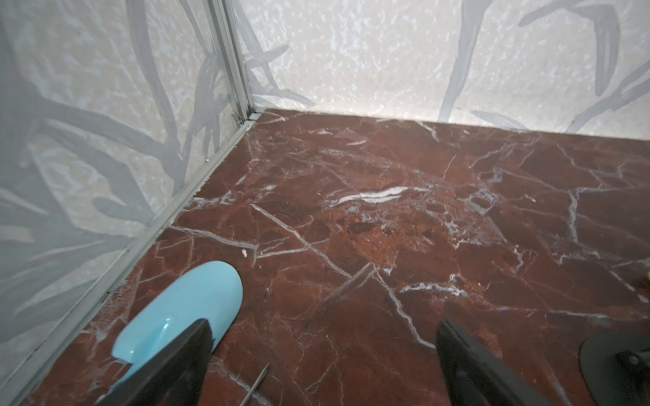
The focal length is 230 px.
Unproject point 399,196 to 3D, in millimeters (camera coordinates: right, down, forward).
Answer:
(91, -6, 271)

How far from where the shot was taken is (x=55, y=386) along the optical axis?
0.16 metres

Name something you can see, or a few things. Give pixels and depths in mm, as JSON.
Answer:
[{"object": "blue scoop", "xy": [182, 309], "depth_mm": 175}]

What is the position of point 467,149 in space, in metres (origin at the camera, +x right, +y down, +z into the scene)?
(0.210, -0.072, 0.331)

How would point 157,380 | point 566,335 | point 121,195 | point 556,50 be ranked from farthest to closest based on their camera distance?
1. point 556,50
2. point 121,195
3. point 566,335
4. point 157,380

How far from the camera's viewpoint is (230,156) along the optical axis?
0.33 m

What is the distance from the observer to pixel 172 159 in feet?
1.12

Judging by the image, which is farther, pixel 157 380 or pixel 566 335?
pixel 566 335

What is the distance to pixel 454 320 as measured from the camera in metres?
0.18

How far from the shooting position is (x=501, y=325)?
6.84 inches

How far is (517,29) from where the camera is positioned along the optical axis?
0.32 metres

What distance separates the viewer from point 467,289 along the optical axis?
0.19 m

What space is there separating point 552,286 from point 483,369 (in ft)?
0.65

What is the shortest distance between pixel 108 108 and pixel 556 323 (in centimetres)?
46.4

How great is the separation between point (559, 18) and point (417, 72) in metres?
0.18

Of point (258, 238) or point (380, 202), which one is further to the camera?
point (380, 202)

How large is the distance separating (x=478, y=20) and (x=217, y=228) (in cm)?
43.6

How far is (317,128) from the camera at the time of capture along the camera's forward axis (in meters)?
0.38
